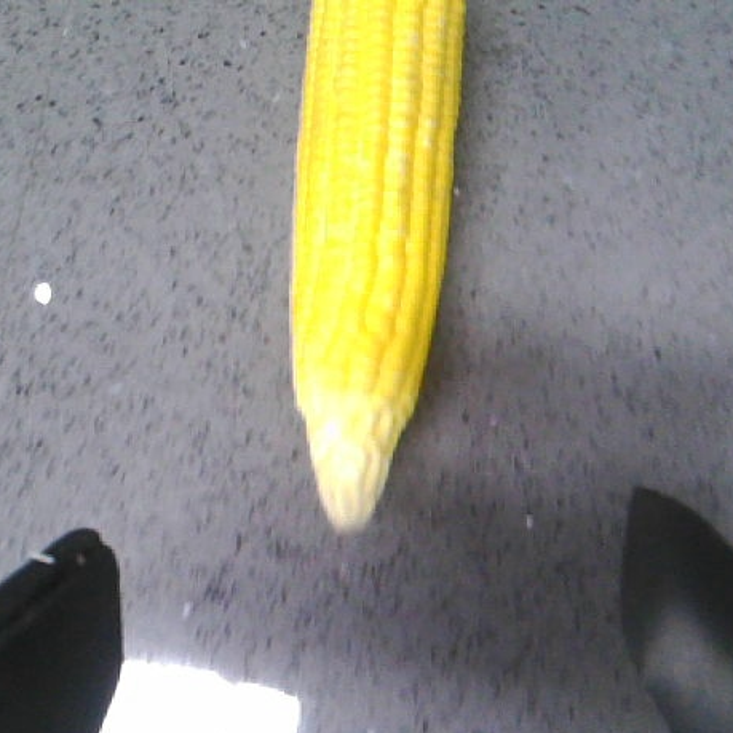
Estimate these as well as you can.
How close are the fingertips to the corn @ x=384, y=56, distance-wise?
about 16.7 cm
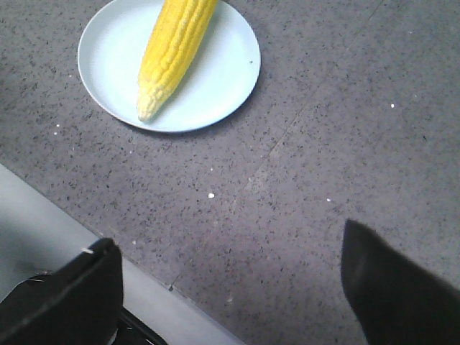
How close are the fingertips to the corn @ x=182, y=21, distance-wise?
about 28.1 cm
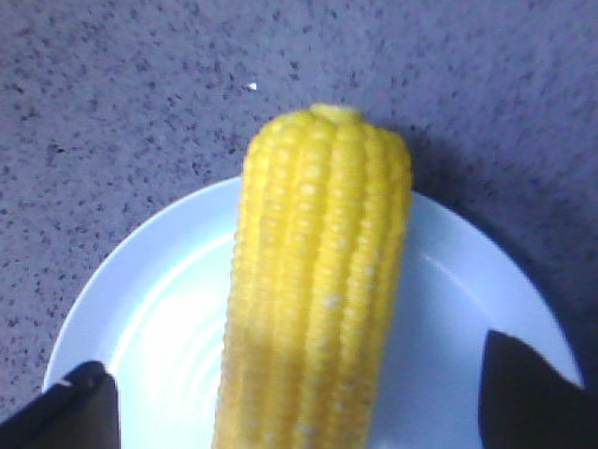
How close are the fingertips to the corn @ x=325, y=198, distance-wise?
about 5.2 cm
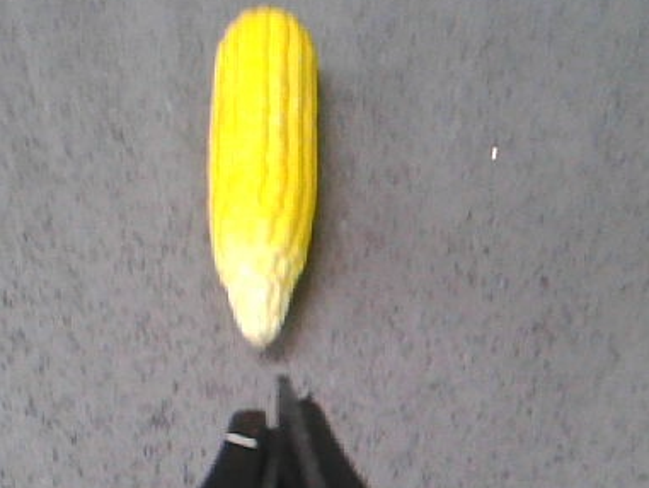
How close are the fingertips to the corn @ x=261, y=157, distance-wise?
about 23.6 cm
